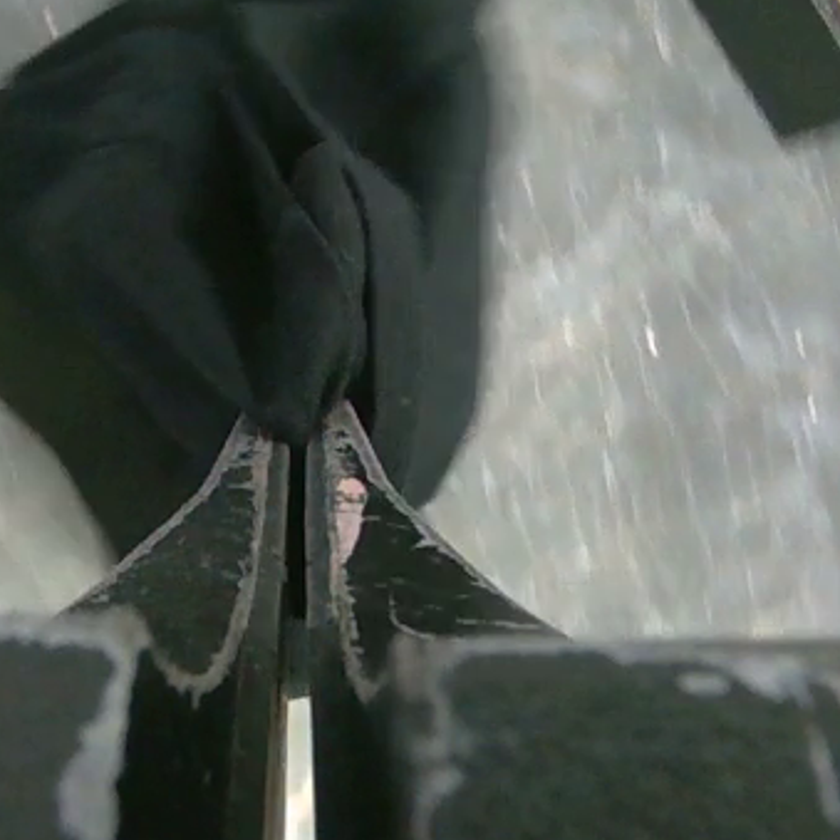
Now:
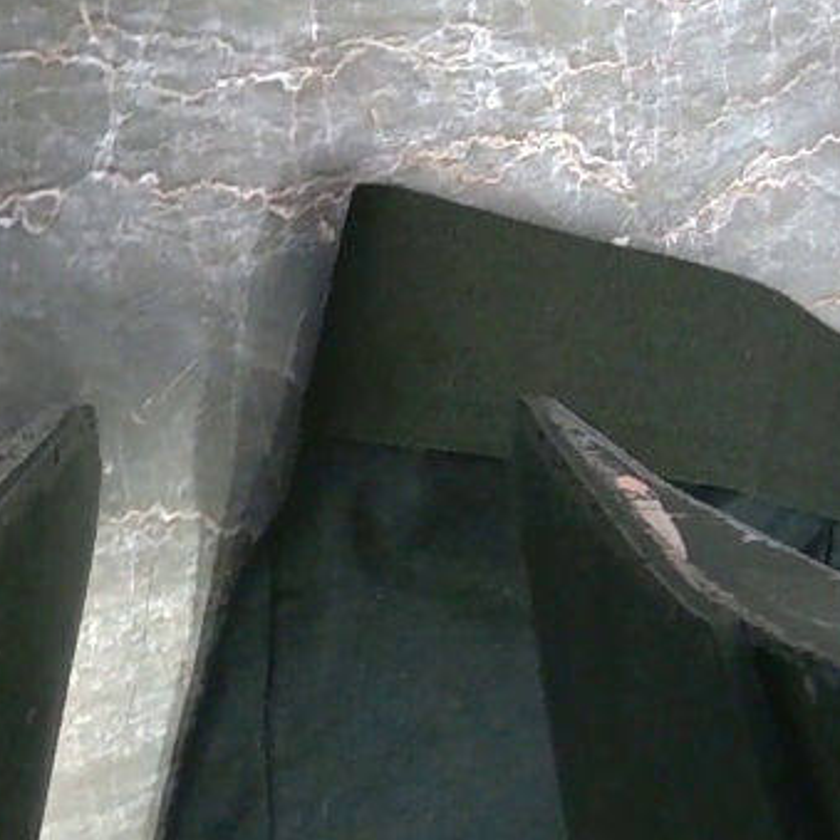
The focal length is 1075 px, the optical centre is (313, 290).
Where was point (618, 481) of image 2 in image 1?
on the gripper
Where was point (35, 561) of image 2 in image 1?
on the gripper
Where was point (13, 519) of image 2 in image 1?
on the gripper
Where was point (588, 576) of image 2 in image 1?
on the gripper
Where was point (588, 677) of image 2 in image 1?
on the gripper
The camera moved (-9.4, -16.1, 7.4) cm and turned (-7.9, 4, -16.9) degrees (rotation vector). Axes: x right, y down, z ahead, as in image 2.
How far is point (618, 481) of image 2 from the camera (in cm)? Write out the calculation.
In image 1: it moves with the camera, so can't triangulate
Estimated depth ≈ 10.9 cm
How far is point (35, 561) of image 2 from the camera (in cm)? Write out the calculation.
In image 1: it moves with the camera, so can't triangulate
Estimated depth ≈ 11.3 cm
